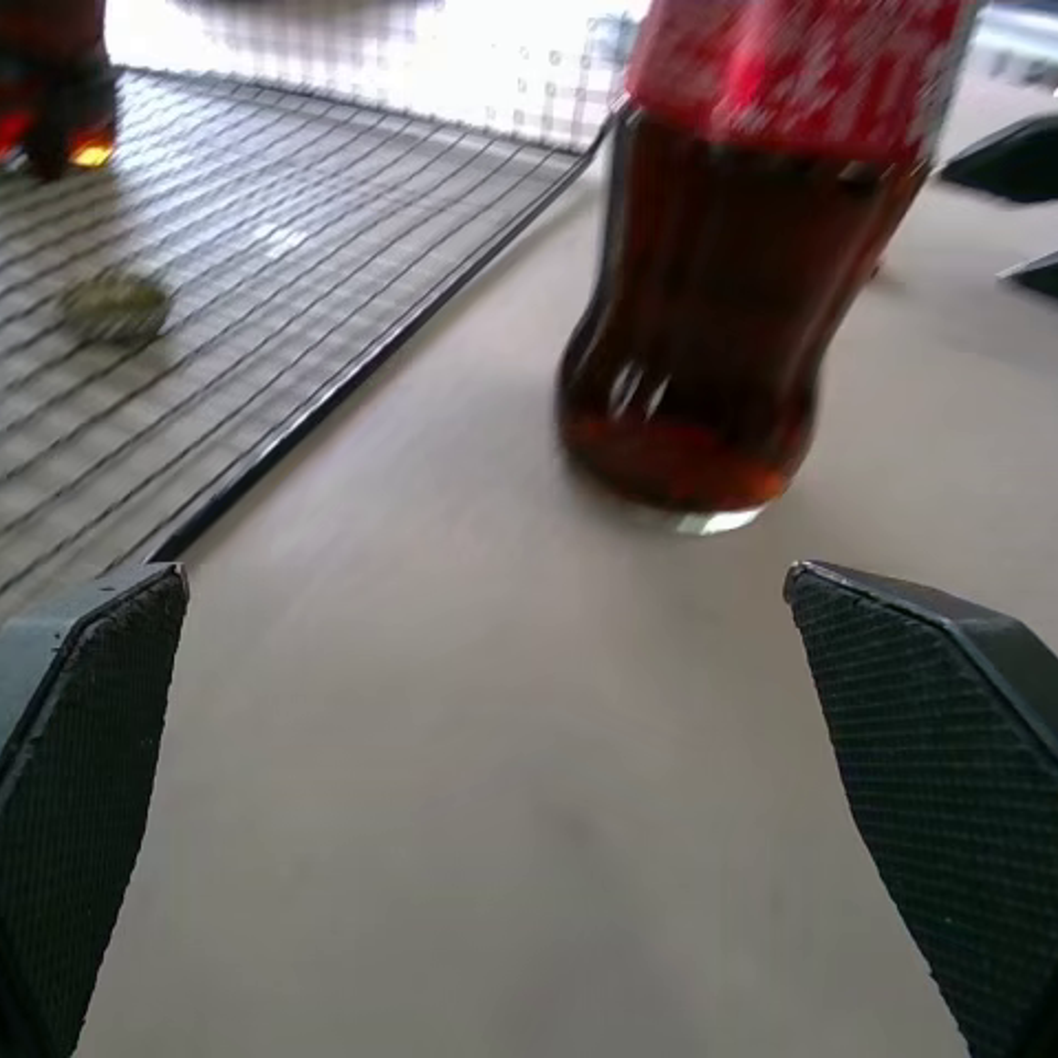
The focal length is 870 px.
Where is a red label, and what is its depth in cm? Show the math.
Position in the image: (845, 78)
Endpoints: (627, 81), (955, 81)
Size in pixels = 955 − 627 = 328 px
True size ≈ 5.4 cm
Distance from the camera = focal length × true size ÷ size in pixels = 870 × 5.4 ÷ 328 = 14.3 cm
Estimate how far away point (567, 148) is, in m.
0.347
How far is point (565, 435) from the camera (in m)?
0.197
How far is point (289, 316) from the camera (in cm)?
22.6
